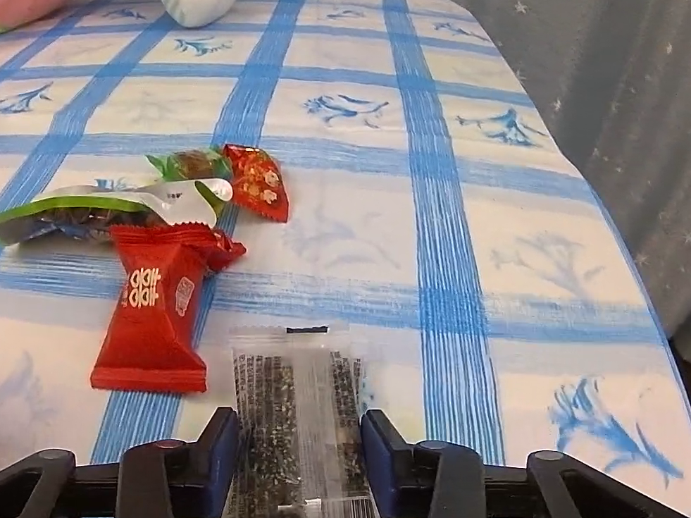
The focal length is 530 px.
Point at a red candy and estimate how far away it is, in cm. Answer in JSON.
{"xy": [146, 350], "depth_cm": 18.2}
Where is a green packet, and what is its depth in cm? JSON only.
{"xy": [83, 211], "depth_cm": 21.8}
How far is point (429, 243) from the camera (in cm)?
25.0
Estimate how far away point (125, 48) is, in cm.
41.2
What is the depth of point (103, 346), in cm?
19.0
